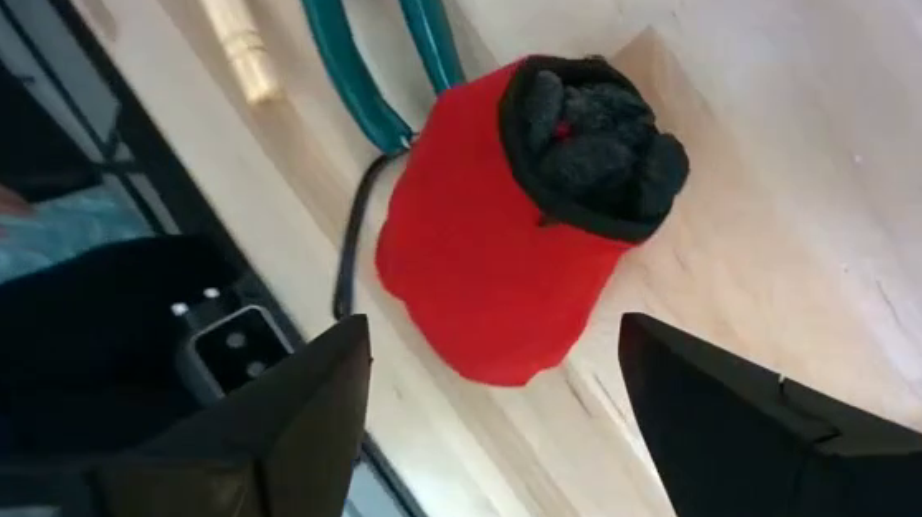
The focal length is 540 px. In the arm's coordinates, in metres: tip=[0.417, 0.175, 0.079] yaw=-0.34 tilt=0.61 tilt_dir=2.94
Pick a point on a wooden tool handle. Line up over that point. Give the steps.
Wooden tool handle: pixel (237, 32)
Spot straight below the gripper: (639, 220)
Error right in the picture ≈ -0.155 m
Error up in the picture ≈ 0.052 m
Picture right, in the arm's axes = (cos(yaw), sin(yaw)) = (cos(-0.34), sin(-0.34)) = (0.943, -0.333)
Picture up, in the arm's axes = (-sin(yaw), cos(yaw)) = (0.333, 0.943)
Move = error right × picture right + error up × picture up = -0.155 × (0.943, -0.333) + 0.052 × (0.333, 0.943) = (-0.129, 0.101) m
Goal = tip + move = (0.417, 0.175) + (-0.129, 0.101) = (0.288, 0.276) m
Distance to move = √((-0.129)² + 0.101²) = 0.164 m
Lined up before the move (within 0.02 m)? 0.164 ≥ 0.02, so no
